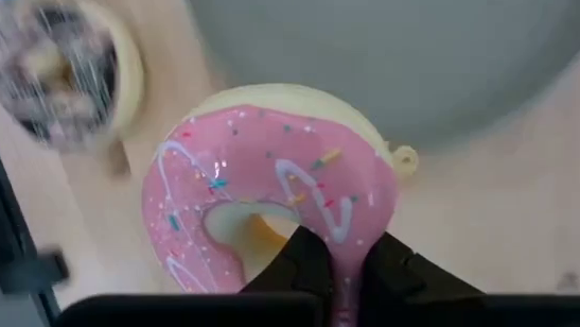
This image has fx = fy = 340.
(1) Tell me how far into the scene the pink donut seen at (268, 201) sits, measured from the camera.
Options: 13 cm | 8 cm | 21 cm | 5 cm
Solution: 8 cm
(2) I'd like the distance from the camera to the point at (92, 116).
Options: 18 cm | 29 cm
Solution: 18 cm
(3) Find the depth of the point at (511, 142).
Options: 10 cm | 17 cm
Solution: 17 cm
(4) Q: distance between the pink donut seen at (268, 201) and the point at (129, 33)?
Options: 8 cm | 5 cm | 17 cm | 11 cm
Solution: 17 cm
